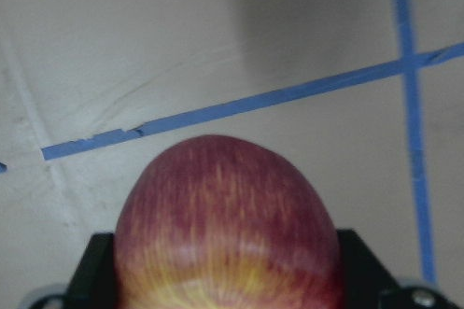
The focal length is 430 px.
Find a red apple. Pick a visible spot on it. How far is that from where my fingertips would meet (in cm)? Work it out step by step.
Where the fingertips would meet: pixel (221, 247), depth ~ 16.0 cm
Red apple: pixel (226, 231), depth ~ 12.2 cm
Ahead = object depth - fingertip depth = 12.2 - 16.0 = -3.8 cm
Right of the fingertips ~ -0.1 cm
Down from the fingertips ~ -1.8 cm
Distance = sqrt(ahead**2 + right**2 + down**2) = sqrt((-3.8)**2 + (-0.1)**2 + (-1.8)**2) = 4.2 cm
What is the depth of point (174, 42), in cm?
27.5
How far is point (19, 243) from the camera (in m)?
0.33
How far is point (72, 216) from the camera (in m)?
0.32
